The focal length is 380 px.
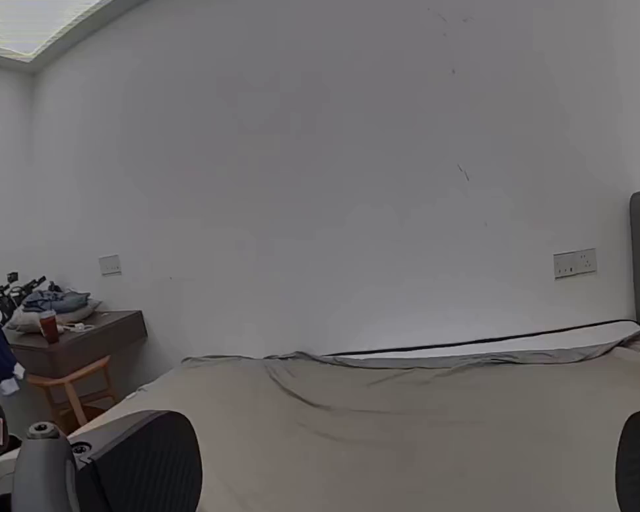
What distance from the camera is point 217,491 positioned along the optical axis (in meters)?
0.750

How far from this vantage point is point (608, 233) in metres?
1.117

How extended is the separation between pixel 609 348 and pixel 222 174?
1646 mm

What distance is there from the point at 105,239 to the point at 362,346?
149.0 cm

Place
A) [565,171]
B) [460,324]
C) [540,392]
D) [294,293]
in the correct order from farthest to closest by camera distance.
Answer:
[294,293] → [460,324] → [565,171] → [540,392]

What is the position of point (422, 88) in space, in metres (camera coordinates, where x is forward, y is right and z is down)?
(1.275, 0.364, -0.632)

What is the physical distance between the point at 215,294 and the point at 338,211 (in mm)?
698

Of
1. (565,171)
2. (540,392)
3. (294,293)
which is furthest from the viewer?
(294,293)

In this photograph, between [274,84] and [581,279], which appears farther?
[274,84]

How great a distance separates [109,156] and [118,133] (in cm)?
12.8

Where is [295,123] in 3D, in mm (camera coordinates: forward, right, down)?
(1462, -111, -531)

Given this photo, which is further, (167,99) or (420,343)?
(167,99)

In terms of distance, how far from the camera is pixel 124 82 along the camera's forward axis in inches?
68.68

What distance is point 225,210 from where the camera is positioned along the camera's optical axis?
161.8 centimetres

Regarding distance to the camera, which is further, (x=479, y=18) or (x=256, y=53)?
(x=256, y=53)

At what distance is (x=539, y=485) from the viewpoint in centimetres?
54.4

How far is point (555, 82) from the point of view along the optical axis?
43.08 inches

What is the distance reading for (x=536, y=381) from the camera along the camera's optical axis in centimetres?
92.7

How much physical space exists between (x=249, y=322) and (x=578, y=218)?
4.707ft

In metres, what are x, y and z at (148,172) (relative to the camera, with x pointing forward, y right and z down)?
(1.739, -0.866, -0.394)

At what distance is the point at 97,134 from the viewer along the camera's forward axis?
1.840m

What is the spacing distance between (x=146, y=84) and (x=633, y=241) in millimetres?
2328

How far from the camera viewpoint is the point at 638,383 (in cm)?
71.0
